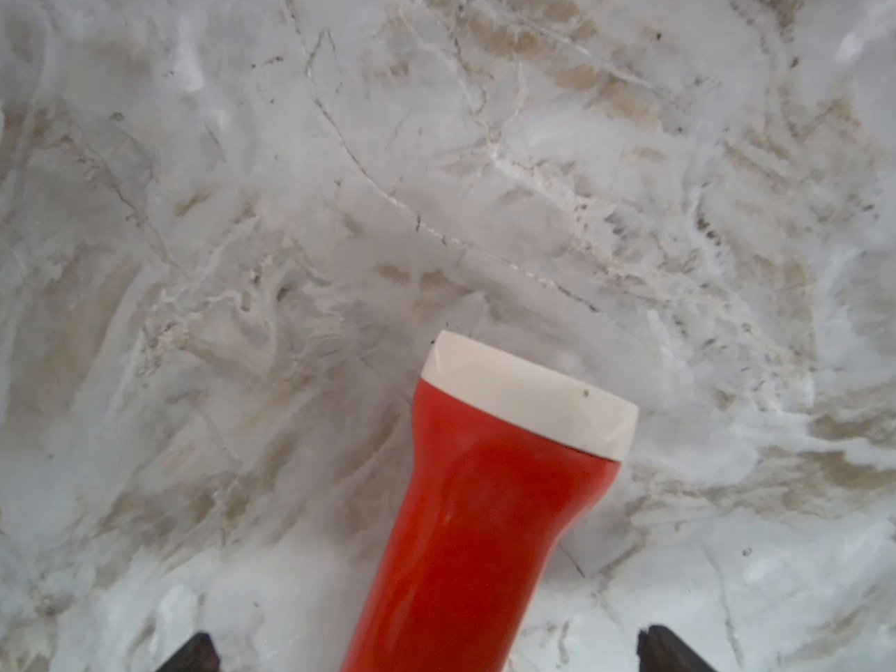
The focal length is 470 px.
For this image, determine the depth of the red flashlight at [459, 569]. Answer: Approx. 3.8 inches.
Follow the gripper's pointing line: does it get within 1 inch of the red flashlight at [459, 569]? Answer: Yes.
